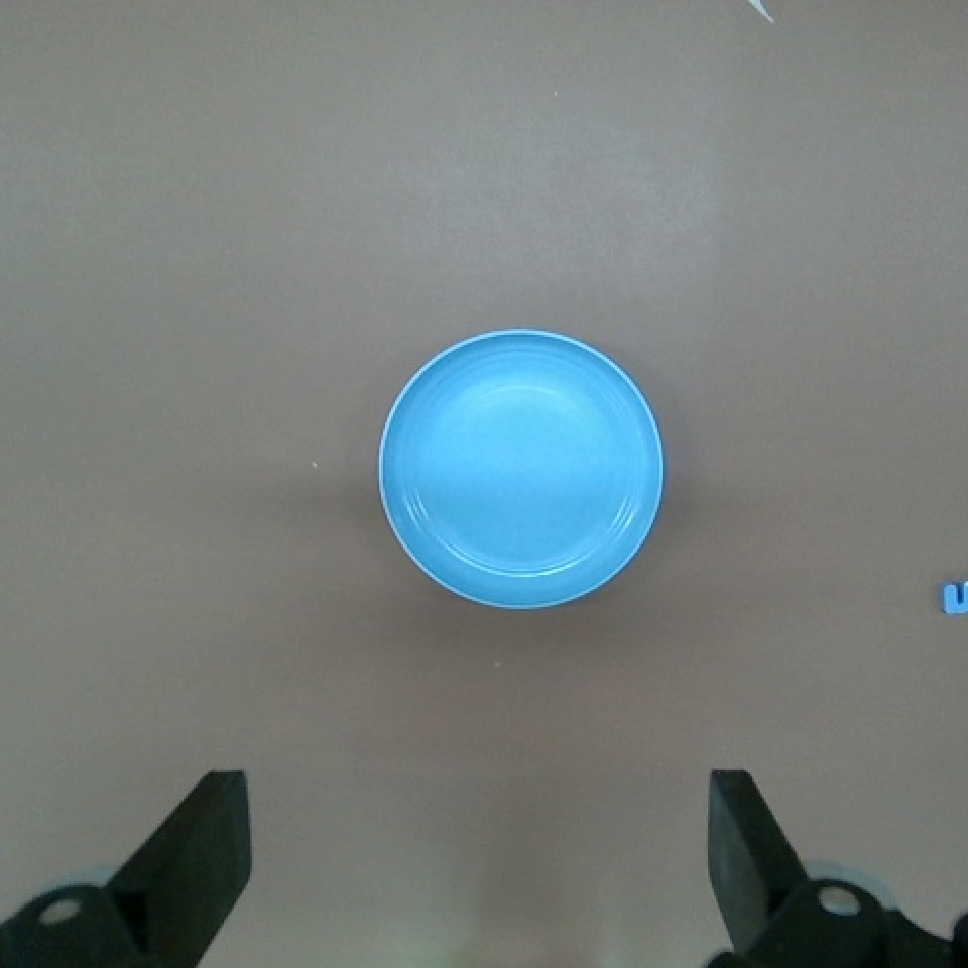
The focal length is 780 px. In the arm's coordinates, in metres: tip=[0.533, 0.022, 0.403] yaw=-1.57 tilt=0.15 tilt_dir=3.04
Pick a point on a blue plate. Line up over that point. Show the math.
Blue plate: at (521, 466)
Spot straight below the gripper: (525, 443)
Gap right in the picture ~ -0.003 m
Gap up in the picture ~ -0.016 m
Picture right, in the arm's axes = (cos(yaw), sin(yaw)) = (cos(-1.57), sin(-1.57)) = (0.001, -1.000)
Picture up, in the arm's axes = (-sin(yaw), cos(yaw)) = (1.000, 0.001)
Move = gap right * picture right + gap up * picture up = -0.003 * (0.001, -1.000) + (-0.016) * (1.000, 0.001) = (-0.016, 0.003) m
New position = tip + move = (0.533, 0.022) + (-0.016, 0.003) = (0.517, 0.025) m
Length of the move = sqrt((-0.016)**2 + 0.003**2) = 0.016 m
Lined up before the move (within 0.02 m)? 0.016 < 0.02, so yes
